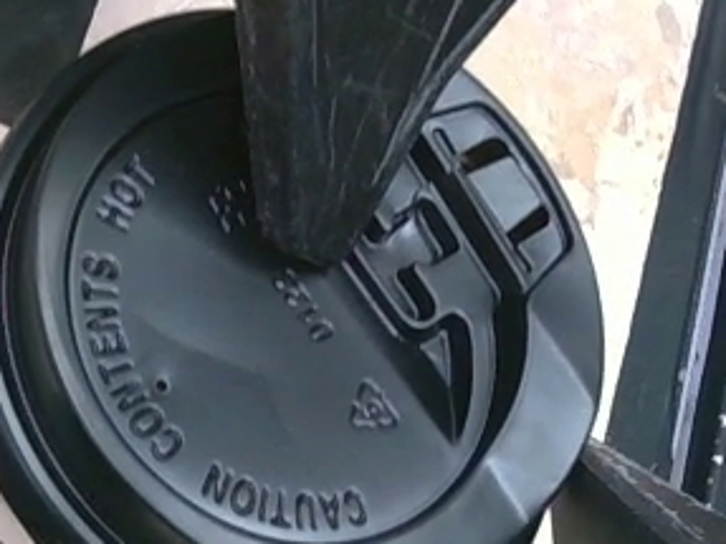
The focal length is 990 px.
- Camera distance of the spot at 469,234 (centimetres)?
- 13.3 cm
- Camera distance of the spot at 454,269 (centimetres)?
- 12.9 cm
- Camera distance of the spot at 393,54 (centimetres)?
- 11.5 cm
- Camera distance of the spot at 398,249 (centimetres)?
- 12.9 cm
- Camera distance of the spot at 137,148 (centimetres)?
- 11.9 cm
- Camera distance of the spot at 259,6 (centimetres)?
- 10.2 cm
